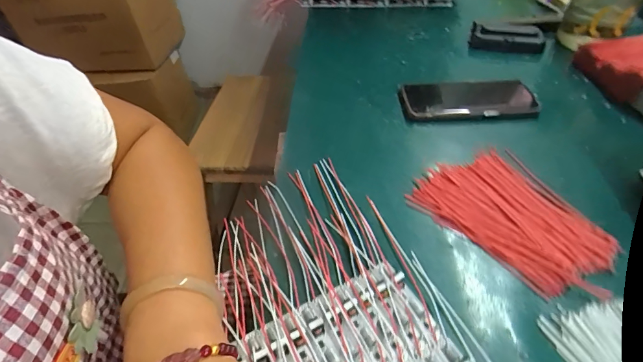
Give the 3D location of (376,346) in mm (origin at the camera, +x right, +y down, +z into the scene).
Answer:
(40, 120, 269)

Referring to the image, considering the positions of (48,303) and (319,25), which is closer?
(48,303)

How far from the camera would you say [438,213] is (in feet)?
1.163

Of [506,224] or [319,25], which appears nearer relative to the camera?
[506,224]

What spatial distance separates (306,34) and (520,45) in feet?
1.531

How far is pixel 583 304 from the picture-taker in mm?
281

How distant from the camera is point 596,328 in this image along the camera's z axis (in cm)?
26.7

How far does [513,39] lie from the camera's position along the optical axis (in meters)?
0.555

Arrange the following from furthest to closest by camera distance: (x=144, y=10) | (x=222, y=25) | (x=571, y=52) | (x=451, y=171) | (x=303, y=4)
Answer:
(x=222, y=25), (x=144, y=10), (x=303, y=4), (x=571, y=52), (x=451, y=171)

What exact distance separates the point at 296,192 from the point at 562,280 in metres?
0.246

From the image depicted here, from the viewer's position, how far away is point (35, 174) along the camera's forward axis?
24.1 cm

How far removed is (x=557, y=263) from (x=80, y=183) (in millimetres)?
379

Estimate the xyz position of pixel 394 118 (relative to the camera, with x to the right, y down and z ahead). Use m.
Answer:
(0.091, -0.078, 0.462)

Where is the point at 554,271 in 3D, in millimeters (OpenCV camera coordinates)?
(189, 73, 299)

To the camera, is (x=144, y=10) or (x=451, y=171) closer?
(x=451, y=171)

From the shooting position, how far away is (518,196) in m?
0.355

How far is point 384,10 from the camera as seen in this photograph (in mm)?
726

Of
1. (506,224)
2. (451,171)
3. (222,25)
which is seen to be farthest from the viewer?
(222,25)

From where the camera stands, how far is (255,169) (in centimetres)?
74.7

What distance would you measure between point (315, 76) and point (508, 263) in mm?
383

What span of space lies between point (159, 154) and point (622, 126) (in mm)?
510

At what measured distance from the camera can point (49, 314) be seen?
0.183m

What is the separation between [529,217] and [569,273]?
0.059 m
